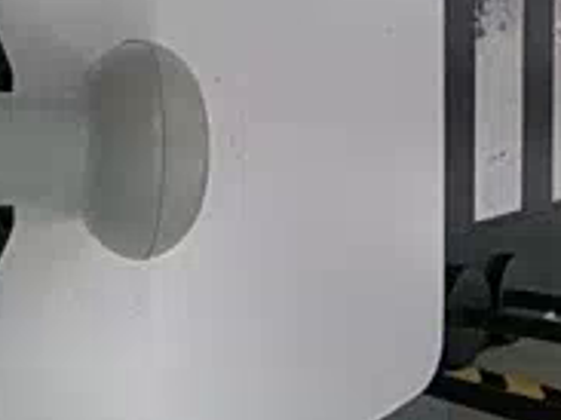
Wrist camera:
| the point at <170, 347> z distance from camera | 30.0 cm |
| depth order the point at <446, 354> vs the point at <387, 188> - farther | the point at <446, 354> |
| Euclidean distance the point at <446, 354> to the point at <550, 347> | 41.0 cm |
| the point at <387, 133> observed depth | 42.0 cm |
